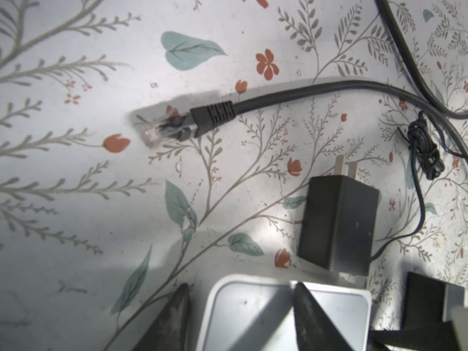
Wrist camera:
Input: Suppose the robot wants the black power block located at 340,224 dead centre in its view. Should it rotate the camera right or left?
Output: right
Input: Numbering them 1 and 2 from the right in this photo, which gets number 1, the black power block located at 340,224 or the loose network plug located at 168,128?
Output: the black power block
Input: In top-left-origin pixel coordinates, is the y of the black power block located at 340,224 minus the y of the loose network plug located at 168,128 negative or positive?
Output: positive
